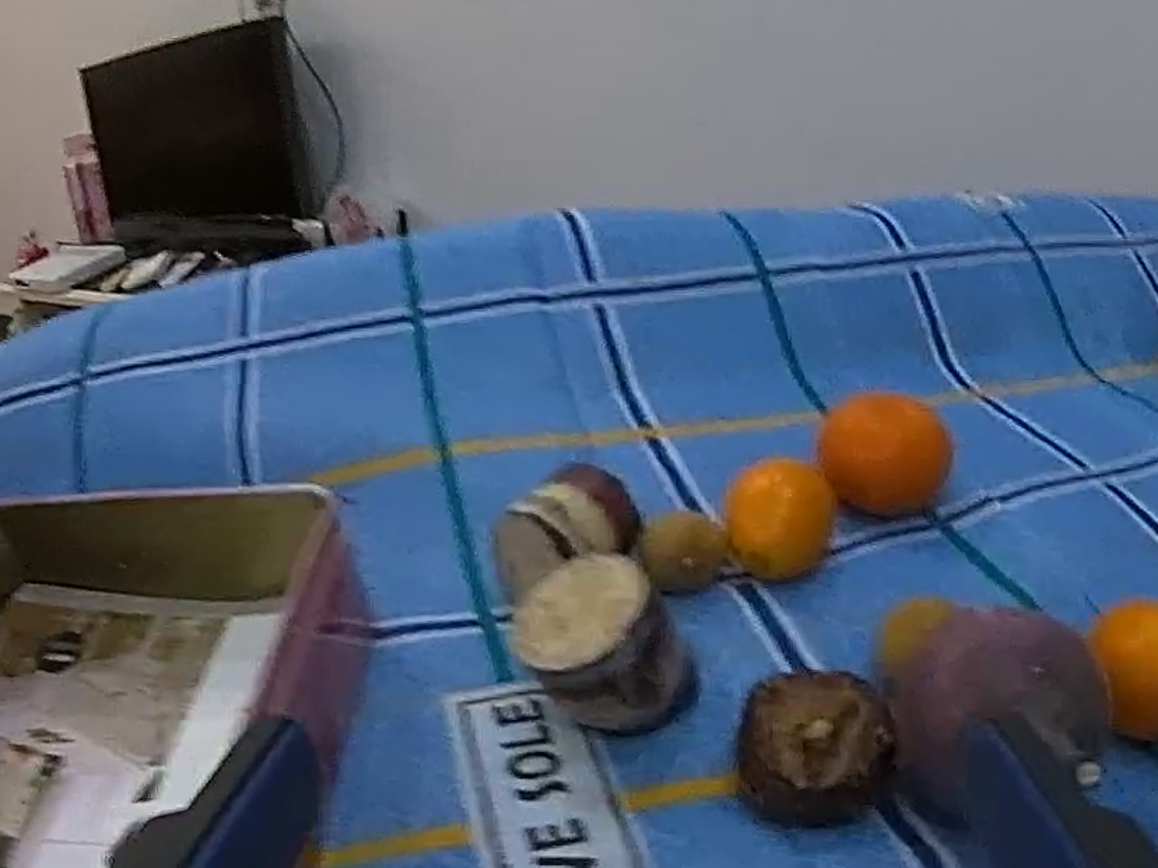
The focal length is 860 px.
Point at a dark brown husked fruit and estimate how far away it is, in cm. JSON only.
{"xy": [814, 745], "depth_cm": 18.3}
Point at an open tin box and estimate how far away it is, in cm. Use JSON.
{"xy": [7, 640], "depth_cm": 23.4}
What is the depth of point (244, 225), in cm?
163.9
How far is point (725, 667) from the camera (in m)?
0.23
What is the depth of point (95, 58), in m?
1.77
